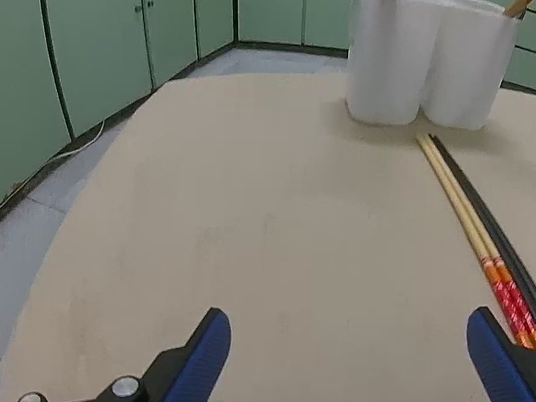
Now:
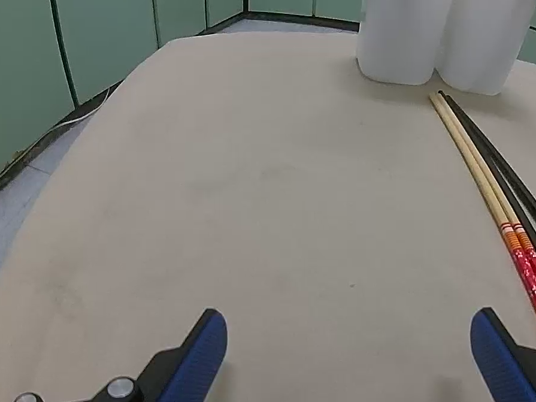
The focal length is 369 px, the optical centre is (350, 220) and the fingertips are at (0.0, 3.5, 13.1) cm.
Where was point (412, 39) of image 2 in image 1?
[397, 82]
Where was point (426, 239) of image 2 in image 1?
[414, 277]
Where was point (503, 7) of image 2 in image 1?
[483, 47]
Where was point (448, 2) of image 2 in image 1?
[431, 45]
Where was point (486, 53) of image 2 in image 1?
[468, 91]
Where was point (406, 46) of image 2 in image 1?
[391, 89]
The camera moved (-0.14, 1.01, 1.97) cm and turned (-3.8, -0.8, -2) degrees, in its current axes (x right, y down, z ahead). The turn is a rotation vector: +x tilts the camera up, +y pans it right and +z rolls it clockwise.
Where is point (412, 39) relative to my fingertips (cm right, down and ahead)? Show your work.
Match in image 1: (397, 82)
Lens distortion: too large to triangulate
Depth by eye ≈ 26.8 cm
Right of the camera ≈ 5.0 cm
Down from the camera ≈ -14.6 cm
From the fingertips = (right, down, depth) - fingertips = (5.0, -14.6, 26.8) - (0.0, 3.5, 13.1) = (5.0, -18.1, 13.7) cm
Between the fingers? no
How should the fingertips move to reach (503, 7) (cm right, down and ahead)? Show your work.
Match in image 1: (483, 47)
Lens distortion: too large to triangulate
Depth by eye ≈ 24.4 cm
Right of the camera ≈ 12.5 cm
Down from the camera ≈ -17.3 cm
From the fingertips = (right, down, depth) - fingertips = (12.5, -17.3, 24.4) - (0.0, 3.5, 13.1) = (12.5, -20.8, 11.3) cm
Between the fingers? no
